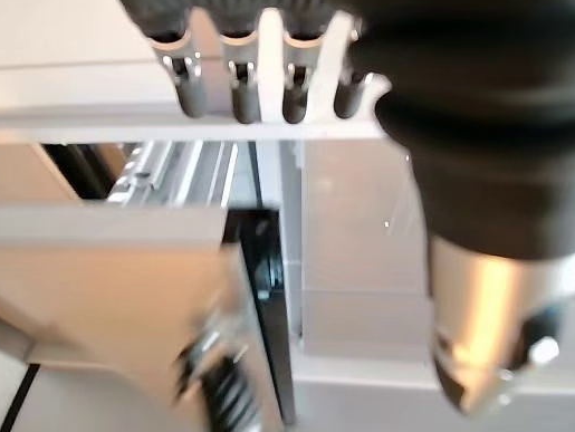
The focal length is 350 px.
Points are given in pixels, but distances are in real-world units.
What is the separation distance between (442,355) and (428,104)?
6.7cm

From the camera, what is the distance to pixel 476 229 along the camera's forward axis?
0.065m

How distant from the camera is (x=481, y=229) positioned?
6.4cm

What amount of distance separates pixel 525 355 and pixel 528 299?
0.065ft

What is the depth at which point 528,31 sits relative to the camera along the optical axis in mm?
45

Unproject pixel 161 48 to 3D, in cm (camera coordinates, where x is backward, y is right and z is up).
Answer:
(-11.8, -4.3, 5.7)

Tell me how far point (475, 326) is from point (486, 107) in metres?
0.049

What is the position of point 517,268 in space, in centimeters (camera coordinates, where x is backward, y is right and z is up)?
(-6.5, 4.2, -1.0)

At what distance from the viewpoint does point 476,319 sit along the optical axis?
0.251ft

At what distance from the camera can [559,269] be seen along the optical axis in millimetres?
64

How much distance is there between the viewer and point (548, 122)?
5.1 centimetres

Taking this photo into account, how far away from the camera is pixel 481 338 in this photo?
79 millimetres

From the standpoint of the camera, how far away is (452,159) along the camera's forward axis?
0.190 feet

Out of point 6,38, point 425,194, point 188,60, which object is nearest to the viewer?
point 425,194

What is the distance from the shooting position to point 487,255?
6.7 centimetres

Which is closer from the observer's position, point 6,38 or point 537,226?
point 537,226

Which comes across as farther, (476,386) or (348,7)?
(476,386)

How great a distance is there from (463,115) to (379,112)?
0.73 inches

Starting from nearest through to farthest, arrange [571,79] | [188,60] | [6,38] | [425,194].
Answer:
[571,79] → [425,194] → [188,60] → [6,38]

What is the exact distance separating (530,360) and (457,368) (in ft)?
0.055

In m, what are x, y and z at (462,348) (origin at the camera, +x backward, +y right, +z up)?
(-0.084, 0.042, -0.032)

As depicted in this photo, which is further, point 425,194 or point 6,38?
point 6,38

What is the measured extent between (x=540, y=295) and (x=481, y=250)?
0.045 ft
